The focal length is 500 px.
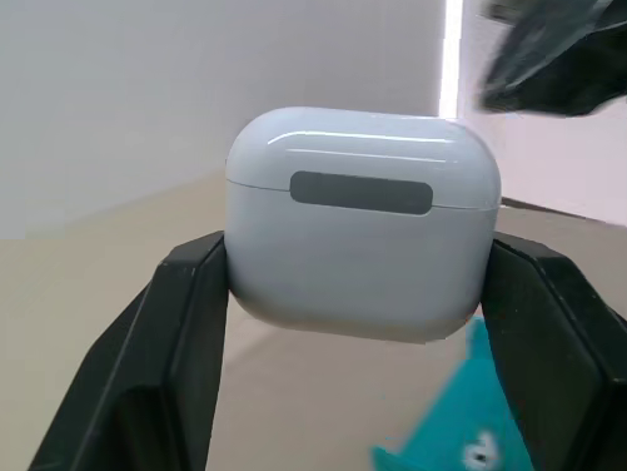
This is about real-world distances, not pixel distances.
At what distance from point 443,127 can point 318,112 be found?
0.022m

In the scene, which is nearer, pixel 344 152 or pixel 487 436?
pixel 344 152

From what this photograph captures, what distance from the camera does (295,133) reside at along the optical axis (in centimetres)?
8.2

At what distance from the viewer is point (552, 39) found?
91 mm

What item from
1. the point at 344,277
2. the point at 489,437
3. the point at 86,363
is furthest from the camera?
the point at 489,437

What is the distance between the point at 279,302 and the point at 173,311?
2.6 cm

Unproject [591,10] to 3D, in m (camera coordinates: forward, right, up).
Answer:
(0.089, 0.051, 0.041)

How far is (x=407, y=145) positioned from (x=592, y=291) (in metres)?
0.035

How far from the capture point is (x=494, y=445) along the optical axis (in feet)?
0.931

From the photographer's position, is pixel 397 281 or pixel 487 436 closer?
pixel 397 281

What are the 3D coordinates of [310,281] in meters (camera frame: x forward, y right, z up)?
(0.089, 0.000, -0.008)

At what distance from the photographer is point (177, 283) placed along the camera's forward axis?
0.250 feet

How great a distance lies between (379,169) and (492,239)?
0.082 ft

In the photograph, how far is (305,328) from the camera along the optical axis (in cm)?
9.7

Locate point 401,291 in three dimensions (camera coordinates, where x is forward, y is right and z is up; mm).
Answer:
(87, 15, -10)

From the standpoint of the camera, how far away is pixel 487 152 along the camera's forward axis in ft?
0.273

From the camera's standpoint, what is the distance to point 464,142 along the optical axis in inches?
3.19

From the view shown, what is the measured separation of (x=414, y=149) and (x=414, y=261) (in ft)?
0.062

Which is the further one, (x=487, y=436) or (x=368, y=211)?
(x=487, y=436)

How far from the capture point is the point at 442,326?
8.8 centimetres

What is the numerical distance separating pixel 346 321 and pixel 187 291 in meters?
0.032

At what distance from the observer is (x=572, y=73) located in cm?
9.2

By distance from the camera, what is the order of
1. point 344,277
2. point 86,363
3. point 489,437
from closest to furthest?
point 86,363 < point 344,277 < point 489,437
